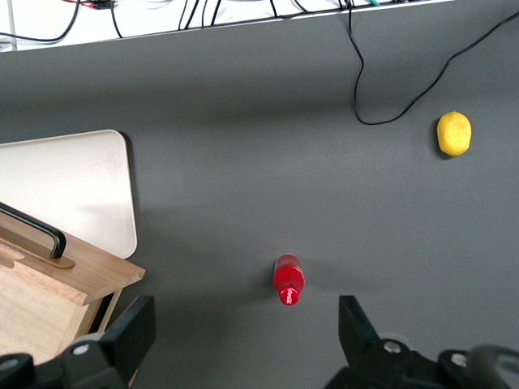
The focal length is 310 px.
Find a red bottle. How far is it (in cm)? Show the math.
Location: (289, 279)
Endpoints: (273, 279), (303, 279)
Apparent size = 303 - 273 = 30 px
True size ≈ 4.8 cm
Depth = focal length × true size / apparent size = 310 × 4.8 / 30 = 49.6 cm
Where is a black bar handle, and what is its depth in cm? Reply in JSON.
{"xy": [60, 241], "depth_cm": 38.1}
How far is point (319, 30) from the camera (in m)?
0.624
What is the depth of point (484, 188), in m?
0.608
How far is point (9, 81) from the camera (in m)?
0.657
